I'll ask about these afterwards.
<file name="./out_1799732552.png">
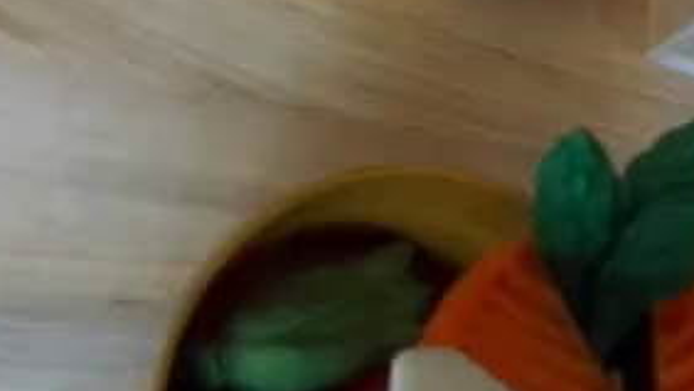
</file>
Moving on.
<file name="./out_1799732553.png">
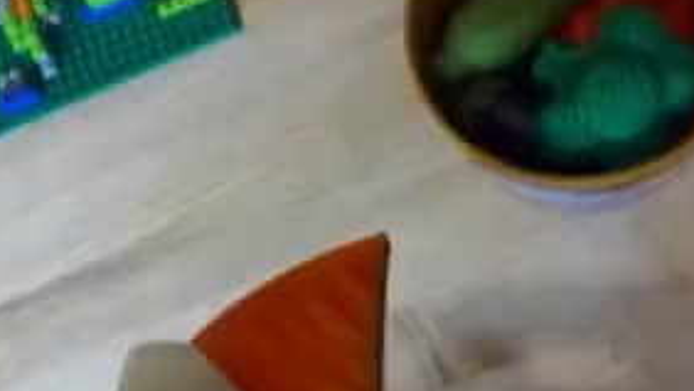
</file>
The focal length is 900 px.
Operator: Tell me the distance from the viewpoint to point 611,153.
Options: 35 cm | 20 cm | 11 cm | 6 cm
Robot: 35 cm
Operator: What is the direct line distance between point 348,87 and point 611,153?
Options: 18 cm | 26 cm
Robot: 18 cm
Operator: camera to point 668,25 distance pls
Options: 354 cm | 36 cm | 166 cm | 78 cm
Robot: 36 cm
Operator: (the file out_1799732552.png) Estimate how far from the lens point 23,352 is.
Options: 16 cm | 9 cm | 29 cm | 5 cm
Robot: 29 cm
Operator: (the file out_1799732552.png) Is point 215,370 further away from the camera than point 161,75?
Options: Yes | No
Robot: No
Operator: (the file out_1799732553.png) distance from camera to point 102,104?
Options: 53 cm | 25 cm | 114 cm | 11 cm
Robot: 53 cm
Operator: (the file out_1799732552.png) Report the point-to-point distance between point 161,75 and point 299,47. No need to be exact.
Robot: 6 cm
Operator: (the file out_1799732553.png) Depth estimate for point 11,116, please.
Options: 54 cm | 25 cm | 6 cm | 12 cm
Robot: 54 cm
